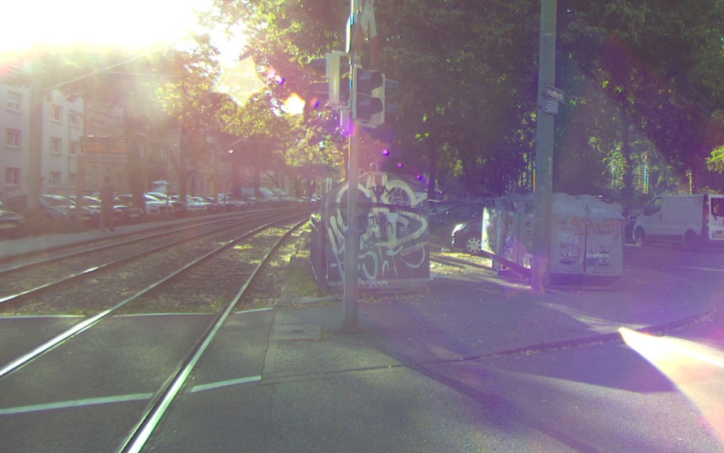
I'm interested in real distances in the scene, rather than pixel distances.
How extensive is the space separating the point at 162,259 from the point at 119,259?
2.91ft

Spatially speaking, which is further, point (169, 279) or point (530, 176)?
point (169, 279)

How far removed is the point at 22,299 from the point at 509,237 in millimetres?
8066

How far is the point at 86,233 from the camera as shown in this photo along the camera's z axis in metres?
19.4

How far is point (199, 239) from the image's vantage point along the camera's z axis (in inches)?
819

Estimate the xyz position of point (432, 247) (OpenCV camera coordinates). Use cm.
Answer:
(183, 53, 1566)

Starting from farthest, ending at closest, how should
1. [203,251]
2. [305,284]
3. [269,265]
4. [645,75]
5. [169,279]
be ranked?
[645,75]
[203,251]
[269,265]
[169,279]
[305,284]

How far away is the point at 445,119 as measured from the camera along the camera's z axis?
35386mm

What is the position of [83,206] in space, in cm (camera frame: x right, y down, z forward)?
(-1076, -81, 2618)

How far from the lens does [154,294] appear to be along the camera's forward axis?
10.1 meters

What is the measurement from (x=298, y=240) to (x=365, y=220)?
29.9 feet

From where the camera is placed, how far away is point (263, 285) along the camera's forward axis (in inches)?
446

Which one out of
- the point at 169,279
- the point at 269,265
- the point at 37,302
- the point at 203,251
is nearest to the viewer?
the point at 37,302

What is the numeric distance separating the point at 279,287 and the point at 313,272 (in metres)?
1.40

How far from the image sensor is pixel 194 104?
142 ft

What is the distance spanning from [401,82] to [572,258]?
6255mm

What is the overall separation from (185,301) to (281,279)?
1882 mm

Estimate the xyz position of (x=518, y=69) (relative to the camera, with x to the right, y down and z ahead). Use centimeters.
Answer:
(410, -395, 1561)

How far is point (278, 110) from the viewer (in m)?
59.7

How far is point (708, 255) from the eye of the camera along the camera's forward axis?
1578cm

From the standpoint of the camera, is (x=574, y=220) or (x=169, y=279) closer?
(x=574, y=220)

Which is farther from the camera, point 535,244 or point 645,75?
point 645,75

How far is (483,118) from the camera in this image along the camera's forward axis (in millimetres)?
21110
